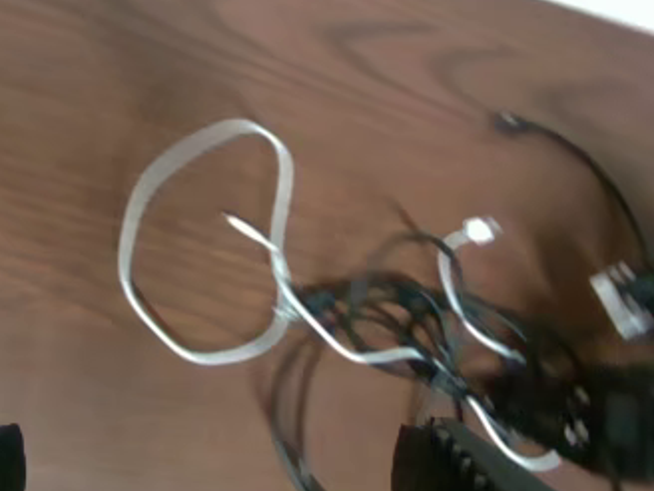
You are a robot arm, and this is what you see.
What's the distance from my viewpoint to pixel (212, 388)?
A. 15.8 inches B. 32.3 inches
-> A
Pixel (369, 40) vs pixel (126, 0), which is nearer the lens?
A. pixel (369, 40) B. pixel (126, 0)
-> B
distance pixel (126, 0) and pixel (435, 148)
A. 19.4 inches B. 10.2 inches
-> B
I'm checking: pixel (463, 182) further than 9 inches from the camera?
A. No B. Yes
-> B
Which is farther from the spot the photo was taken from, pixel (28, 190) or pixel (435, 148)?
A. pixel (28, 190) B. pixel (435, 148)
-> B
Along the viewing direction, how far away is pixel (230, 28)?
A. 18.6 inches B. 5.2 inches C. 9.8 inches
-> A
